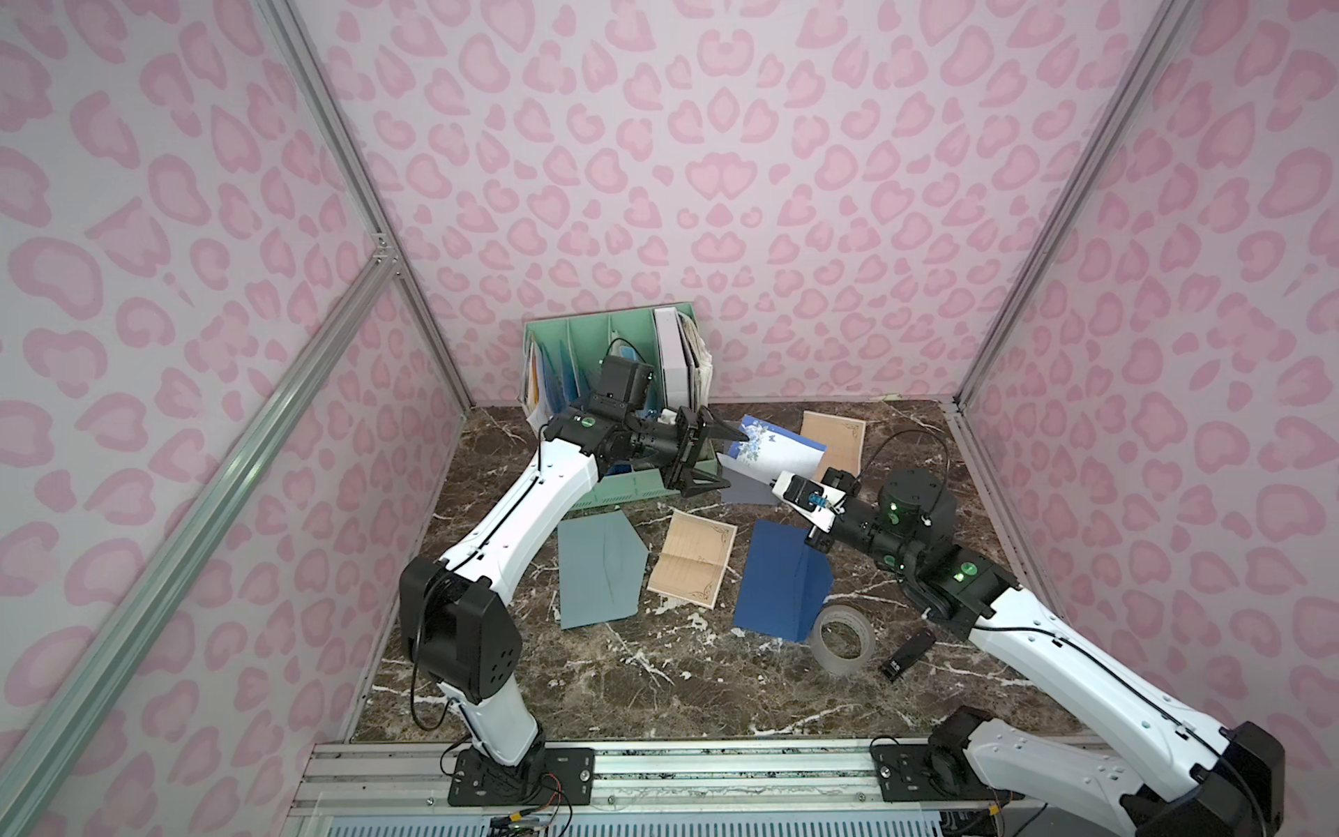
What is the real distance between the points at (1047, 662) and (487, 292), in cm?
106.2
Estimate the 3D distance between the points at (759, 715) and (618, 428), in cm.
51.6
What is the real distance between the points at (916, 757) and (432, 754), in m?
0.713
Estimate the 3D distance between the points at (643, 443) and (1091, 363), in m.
0.797
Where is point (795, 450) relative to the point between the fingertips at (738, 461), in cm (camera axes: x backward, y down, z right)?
-0.3, -1.6, 8.1
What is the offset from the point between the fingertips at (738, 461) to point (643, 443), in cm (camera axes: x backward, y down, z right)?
6.0, -2.5, -13.0
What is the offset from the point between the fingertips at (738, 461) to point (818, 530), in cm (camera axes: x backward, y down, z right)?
11.6, 7.9, 8.4
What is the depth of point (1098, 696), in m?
0.439
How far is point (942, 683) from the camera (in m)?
0.833
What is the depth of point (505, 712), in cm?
57.7
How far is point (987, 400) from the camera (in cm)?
120.0
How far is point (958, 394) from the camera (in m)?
1.258
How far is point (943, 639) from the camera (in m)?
0.878
